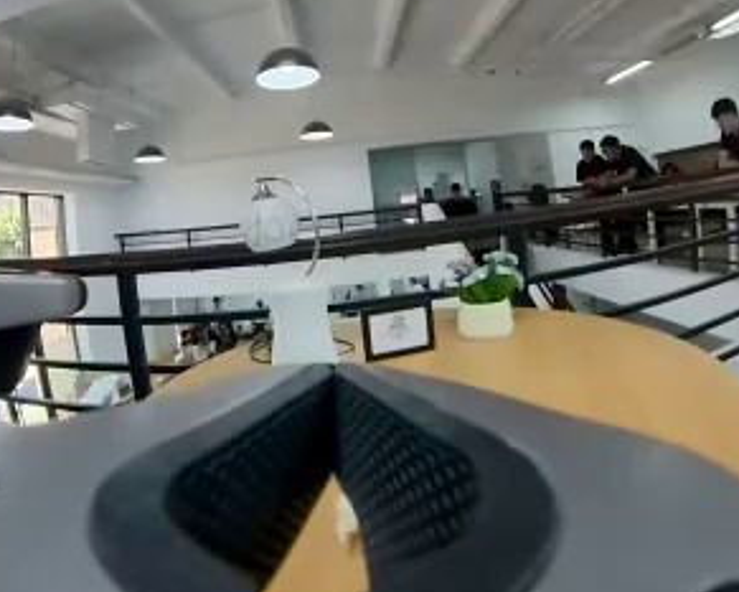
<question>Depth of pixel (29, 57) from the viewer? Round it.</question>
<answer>Roughly 257cm</answer>
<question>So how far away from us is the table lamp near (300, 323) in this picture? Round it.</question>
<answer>Roughly 42cm</answer>
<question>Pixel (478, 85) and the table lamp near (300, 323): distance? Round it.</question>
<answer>Roughly 638cm</answer>
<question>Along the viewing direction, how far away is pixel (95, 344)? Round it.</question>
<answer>Roughly 473cm</answer>
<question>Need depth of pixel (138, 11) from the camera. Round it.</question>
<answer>Roughly 252cm</answer>
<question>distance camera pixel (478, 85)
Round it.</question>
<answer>Roughly 549cm</answer>
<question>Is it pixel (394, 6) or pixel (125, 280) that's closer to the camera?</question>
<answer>Pixel (125, 280)</answer>
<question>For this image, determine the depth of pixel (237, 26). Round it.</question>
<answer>Roughly 346cm</answer>
